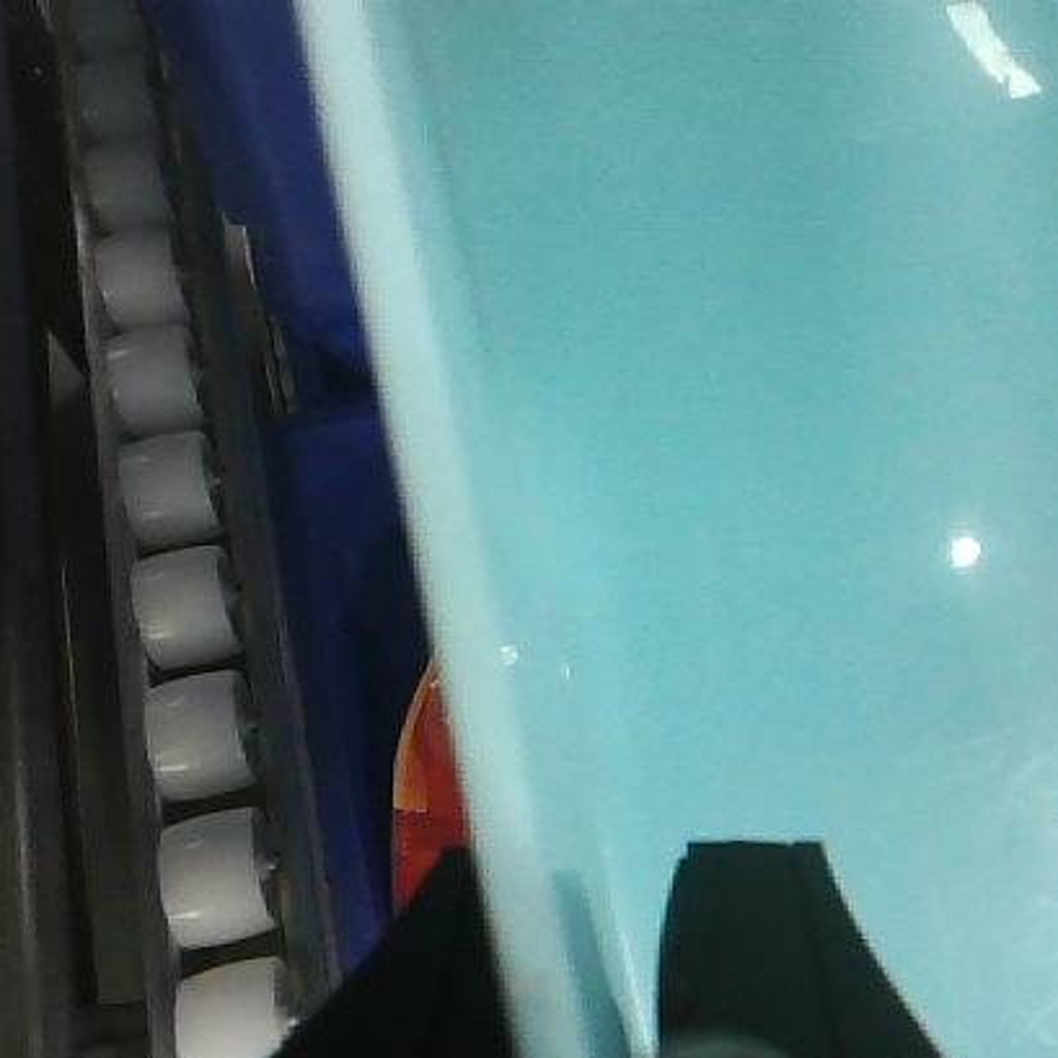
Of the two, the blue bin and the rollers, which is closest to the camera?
The blue bin.
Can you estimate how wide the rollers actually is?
Approximately 25 mm.
